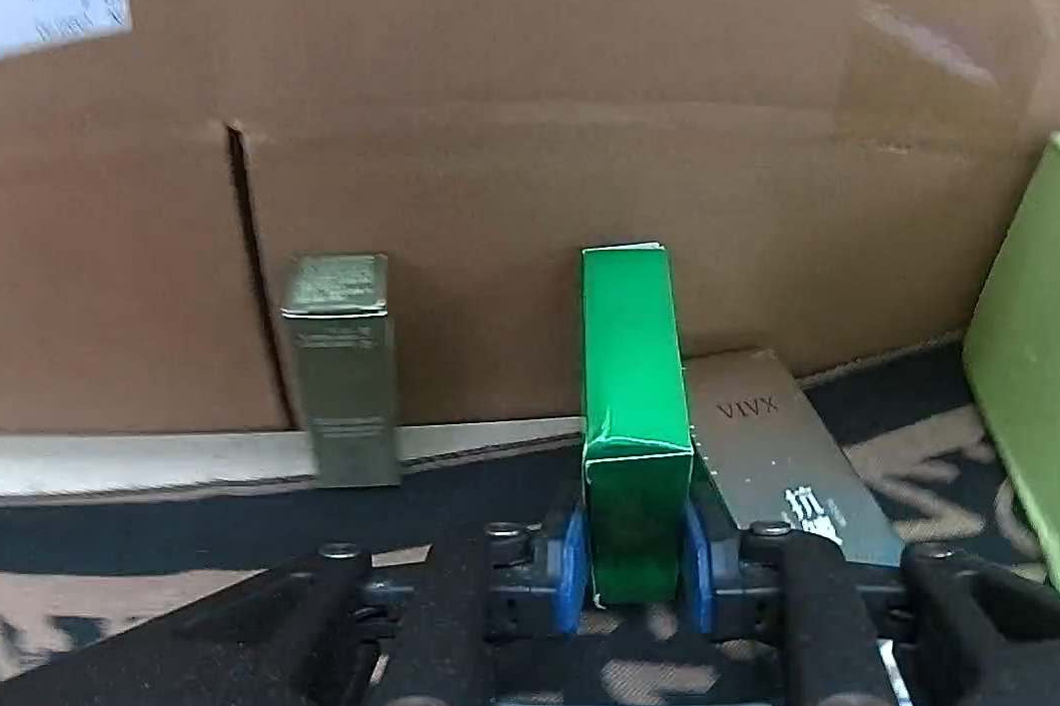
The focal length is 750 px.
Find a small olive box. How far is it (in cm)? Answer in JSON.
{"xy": [341, 360], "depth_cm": 16.5}
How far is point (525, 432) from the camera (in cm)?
21.9
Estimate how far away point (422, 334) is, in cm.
19.5
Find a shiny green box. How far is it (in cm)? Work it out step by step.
Position in the image: (632, 402)
Edges: (583, 424), (689, 424)
Size in the image = 689 − 583 = 106 px
Real size ≈ 1.9 cm
Depth = focal length × real size ÷ size in the image = 750 × 1.9 ÷ 106 = 13.4 cm
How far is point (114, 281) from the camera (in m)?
0.156
